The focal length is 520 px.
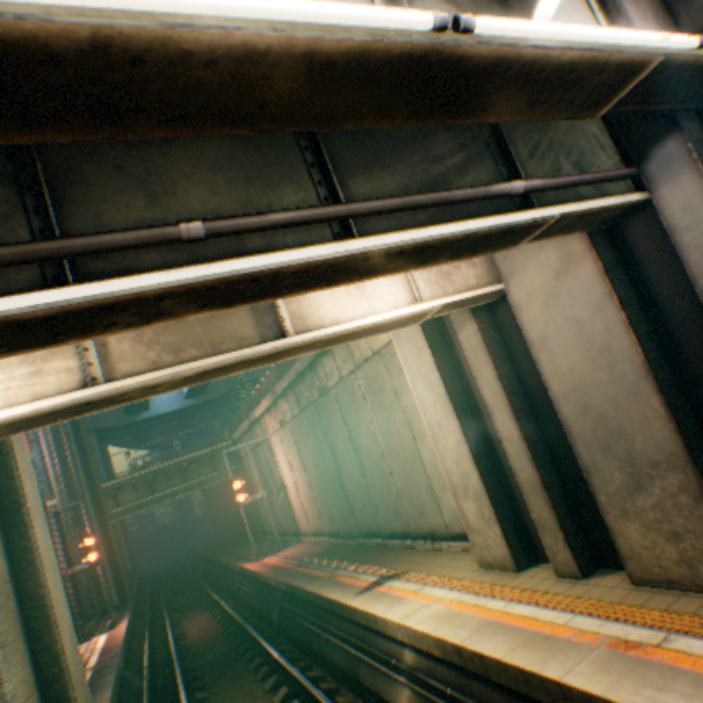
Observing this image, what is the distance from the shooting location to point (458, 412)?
9.01 meters

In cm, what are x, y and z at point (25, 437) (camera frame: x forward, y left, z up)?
(1068, 596, -157)

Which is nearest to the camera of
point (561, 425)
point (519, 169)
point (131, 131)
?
point (131, 131)

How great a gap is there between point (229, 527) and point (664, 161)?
47.3 m

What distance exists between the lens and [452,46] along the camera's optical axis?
2.63 m

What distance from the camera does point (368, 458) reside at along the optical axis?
1524 cm

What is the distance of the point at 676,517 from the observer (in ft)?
18.0

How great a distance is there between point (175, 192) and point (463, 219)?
2.23 metres

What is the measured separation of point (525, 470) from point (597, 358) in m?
2.44

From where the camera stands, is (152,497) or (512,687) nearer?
(512,687)

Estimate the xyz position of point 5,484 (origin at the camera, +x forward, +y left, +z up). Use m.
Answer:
(9.32, 5.47, -2.12)

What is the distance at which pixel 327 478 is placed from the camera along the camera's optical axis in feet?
62.6

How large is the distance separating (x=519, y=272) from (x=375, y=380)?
7.19 m

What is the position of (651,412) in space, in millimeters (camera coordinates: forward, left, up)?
(5418, -3320, -675)

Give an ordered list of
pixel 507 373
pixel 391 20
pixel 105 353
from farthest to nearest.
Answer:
pixel 507 373 > pixel 105 353 > pixel 391 20

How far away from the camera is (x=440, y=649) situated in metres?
7.52

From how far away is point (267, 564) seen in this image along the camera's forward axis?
21.1m

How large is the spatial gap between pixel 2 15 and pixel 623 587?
300 inches

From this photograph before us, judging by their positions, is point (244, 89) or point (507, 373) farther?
point (507, 373)

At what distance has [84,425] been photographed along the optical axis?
30.1m

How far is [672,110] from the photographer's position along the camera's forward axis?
170 inches

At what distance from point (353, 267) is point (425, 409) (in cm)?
628

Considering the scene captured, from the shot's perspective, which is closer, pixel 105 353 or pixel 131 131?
pixel 131 131
